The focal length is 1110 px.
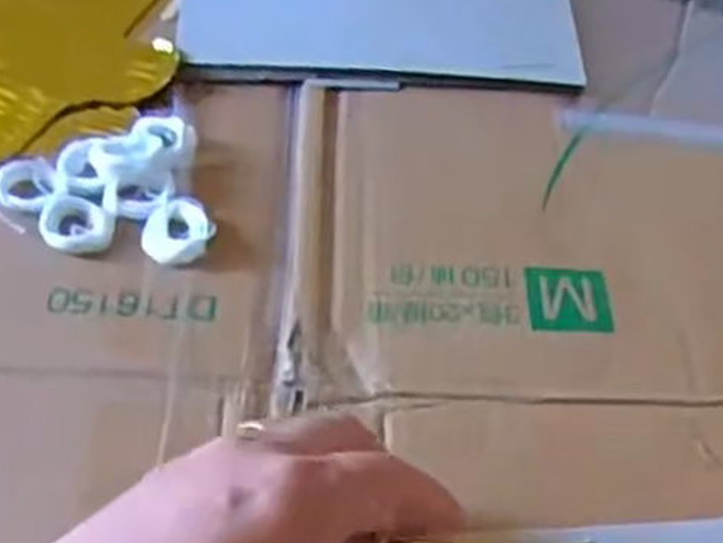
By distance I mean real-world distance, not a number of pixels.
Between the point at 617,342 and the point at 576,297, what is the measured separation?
0.026m

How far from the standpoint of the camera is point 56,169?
467 millimetres

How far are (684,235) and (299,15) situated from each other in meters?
0.218

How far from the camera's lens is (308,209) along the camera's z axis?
0.470m

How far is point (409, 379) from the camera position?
413 mm

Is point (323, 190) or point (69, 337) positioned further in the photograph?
point (323, 190)

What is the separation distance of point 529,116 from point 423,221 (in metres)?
0.093

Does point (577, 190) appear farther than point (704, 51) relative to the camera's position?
No

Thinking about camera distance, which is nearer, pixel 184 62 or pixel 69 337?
pixel 69 337

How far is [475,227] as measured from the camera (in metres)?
0.466

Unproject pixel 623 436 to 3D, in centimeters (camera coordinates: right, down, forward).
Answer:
(9.6, 6.1, 40.1)

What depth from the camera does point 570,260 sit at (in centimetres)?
45.8

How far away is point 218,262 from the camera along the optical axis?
0.446m

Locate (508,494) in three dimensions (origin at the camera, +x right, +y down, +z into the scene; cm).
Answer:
(5.1, 7.7, 38.2)

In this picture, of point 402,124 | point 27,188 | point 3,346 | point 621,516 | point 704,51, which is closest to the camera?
point 621,516

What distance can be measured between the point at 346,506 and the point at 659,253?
0.223 m

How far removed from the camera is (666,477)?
0.390m

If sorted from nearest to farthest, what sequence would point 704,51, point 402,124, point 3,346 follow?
point 3,346 < point 402,124 < point 704,51

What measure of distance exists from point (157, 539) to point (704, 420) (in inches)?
8.71

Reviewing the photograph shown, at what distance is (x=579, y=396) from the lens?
412 millimetres

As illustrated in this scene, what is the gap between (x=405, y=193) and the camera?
0.478 metres

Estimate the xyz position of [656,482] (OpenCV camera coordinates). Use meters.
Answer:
(0.105, 0.075, 0.389)

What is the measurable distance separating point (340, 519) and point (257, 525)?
26 millimetres
